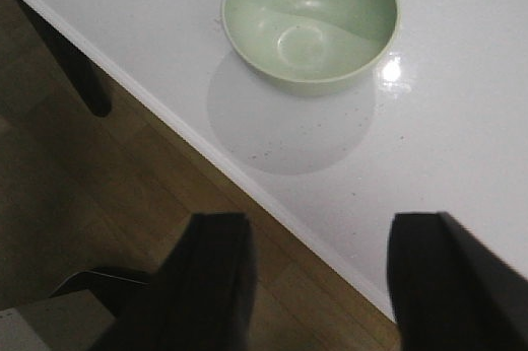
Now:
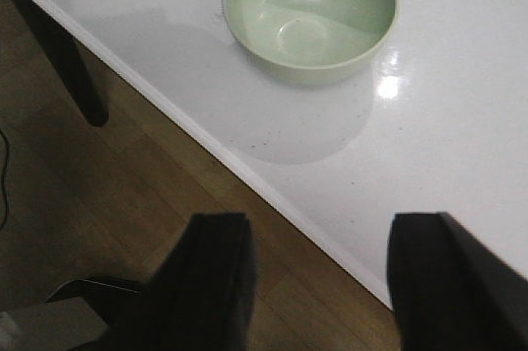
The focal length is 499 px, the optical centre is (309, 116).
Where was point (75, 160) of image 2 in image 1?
[79, 151]
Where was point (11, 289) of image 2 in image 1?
[20, 279]
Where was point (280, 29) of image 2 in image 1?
[280, 37]
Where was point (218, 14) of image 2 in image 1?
[218, 20]
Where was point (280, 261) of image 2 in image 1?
[284, 250]
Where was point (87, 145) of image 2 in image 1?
[91, 136]
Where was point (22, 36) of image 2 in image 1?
[24, 25]
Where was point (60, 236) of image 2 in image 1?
[66, 227]
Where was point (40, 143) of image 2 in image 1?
[44, 134]
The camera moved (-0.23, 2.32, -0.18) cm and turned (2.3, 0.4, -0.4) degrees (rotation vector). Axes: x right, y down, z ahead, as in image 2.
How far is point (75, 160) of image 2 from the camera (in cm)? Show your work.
Same point in image 1: (79, 151)
Lens distortion: small
Without the rotation = (79, 151) rotated by (-2.3, -0.4, 0.4) degrees = (74, 170)
Parallax in y = 170 - 160 = 10 px
Pixels from centre = 170 - 116 = 54 px
Depth = (focal length · move down - pixels from centre · move ahead) / parallax = (499 · 2.32 - 54 · (-0.18)) / 10 = (1157.68 - (-9.72)) / 10 = 1167.4 / 10 = 116.7 cm
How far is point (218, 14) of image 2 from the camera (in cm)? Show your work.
Same point in image 1: (218, 20)
Lens distortion: small
Without the rotation = (218, 20) rotated by (-2.3, -0.4, 0.4) degrees = (216, 40)
Parallax in y = 40 - 14 = 26 px
Pixels from centre = 40 - 116 = -76 px
Depth = (focal length · move down - pixels from centre · move ahead) / parallax = (499 · 2.32 - (-76) · (-0.18)) / 26 = (1157.68 - 13.68) / 26 = 1144 / 26 = 44.0 cm
